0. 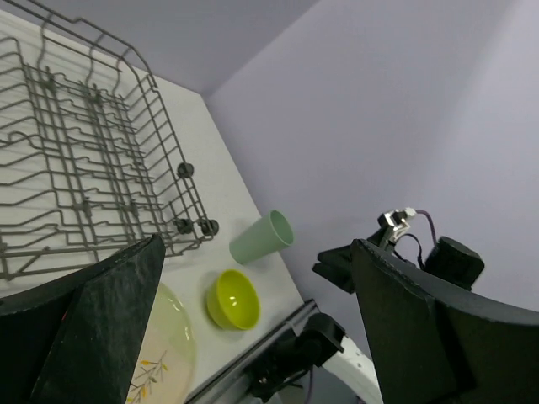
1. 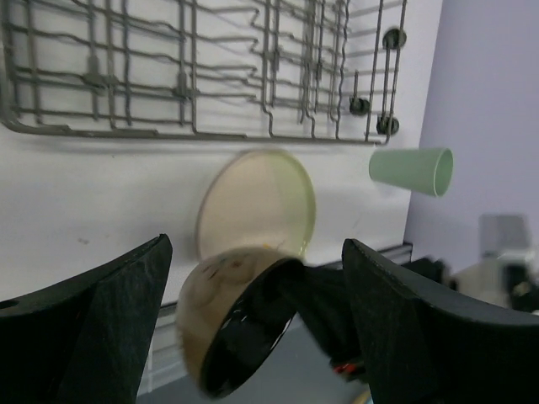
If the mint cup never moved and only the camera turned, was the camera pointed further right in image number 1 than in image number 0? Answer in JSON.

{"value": "no"}

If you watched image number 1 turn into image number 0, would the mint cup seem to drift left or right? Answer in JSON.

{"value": "left"}

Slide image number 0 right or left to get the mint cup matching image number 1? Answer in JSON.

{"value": "right"}

